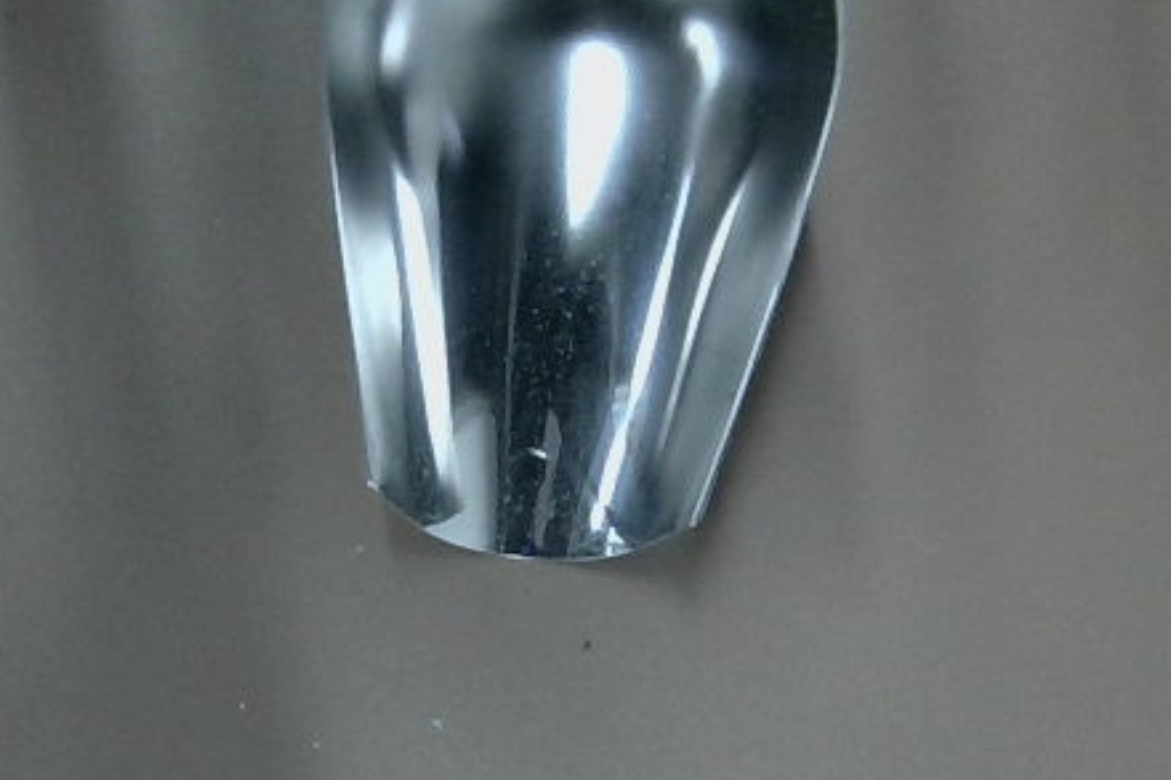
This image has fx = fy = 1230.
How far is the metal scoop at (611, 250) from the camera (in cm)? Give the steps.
Physical span ≈ 9.2 cm
Opposite edges: (344, 250), (791, 250)
Span in the image = 791 − 344 = 447 px
Depth = focal length × physical span ÷ span in the image = 1230 × 9.2 ÷ 447 = 25.3 cm
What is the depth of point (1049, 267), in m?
0.271
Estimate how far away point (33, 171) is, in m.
0.266
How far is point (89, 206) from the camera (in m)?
0.267
